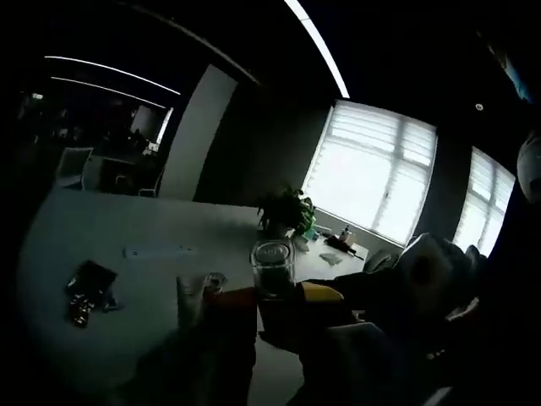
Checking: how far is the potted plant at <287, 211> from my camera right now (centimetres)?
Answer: 107.8 centimetres
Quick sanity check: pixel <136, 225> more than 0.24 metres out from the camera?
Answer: yep
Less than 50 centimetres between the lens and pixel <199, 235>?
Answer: nope
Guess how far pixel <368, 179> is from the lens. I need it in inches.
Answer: 86.7 inches
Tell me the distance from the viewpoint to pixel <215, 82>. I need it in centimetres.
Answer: 242.9 centimetres
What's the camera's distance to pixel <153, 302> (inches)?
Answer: 12.4 inches
